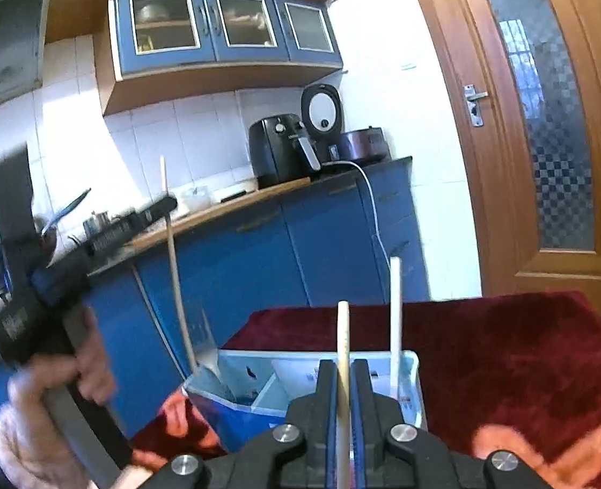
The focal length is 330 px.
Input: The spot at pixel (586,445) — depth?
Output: Its depth is about 15.0 centimetres.
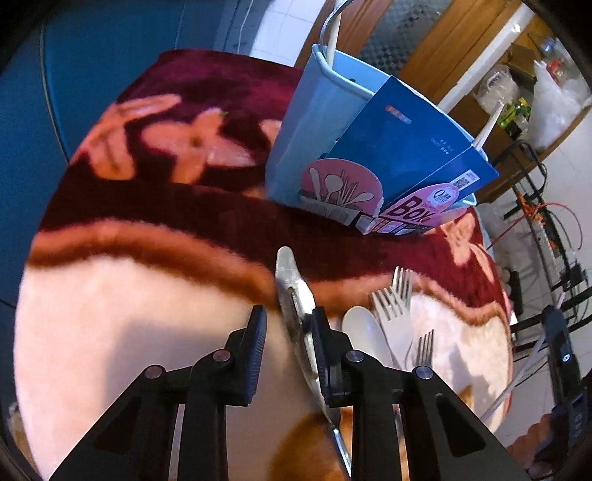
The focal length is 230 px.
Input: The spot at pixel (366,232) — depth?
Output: Its depth is about 16.7 centimetres.
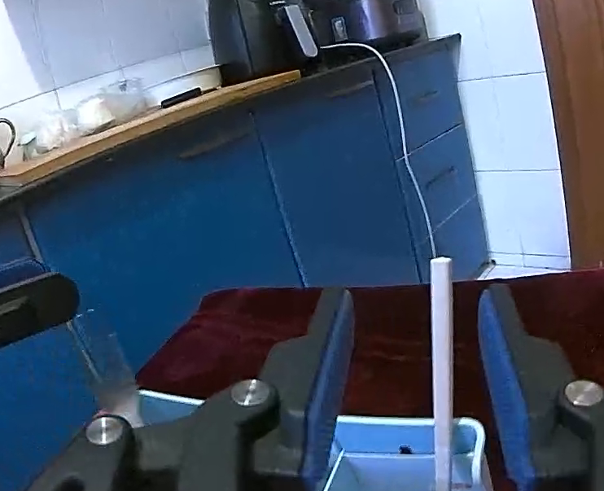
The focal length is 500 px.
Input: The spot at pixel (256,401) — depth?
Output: Its depth is about 8.4 centimetres.
